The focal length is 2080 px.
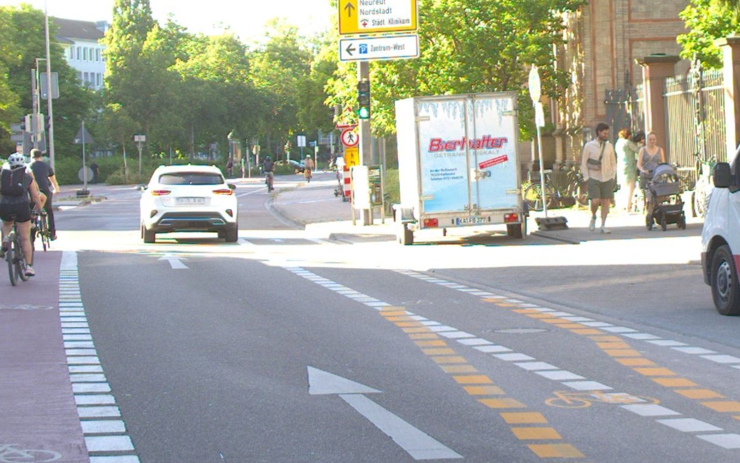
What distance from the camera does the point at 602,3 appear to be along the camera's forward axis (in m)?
46.4

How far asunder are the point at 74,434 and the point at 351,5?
117 feet

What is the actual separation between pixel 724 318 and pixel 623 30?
27990mm

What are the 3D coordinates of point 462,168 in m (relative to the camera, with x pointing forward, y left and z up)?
(35.23, -1.56, 1.07)

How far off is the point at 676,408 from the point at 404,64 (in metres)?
33.4

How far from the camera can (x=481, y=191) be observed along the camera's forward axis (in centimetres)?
3529

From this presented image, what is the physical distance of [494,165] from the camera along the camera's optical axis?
35280mm

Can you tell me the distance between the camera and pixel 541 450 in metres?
10.9

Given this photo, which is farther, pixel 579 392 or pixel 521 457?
pixel 579 392

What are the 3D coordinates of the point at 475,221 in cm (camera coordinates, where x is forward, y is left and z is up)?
(3509, -178, 17)

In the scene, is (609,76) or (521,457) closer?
(521,457)

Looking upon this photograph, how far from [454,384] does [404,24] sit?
1170 inches

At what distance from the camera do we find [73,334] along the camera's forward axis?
18.5 metres

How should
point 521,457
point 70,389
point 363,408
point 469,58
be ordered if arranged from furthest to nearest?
point 469,58 → point 70,389 → point 363,408 → point 521,457

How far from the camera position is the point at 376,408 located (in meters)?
13.0

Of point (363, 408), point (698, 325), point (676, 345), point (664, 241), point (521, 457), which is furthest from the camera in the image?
point (664, 241)

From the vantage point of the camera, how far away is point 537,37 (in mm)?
45300

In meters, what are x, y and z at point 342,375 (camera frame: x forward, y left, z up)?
(14.91, 0.19, -1.02)

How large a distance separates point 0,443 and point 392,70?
1356 inches

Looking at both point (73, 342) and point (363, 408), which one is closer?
point (363, 408)

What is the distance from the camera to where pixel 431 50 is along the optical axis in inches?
1705

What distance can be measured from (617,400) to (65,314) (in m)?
9.13

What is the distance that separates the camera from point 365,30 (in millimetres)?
44118
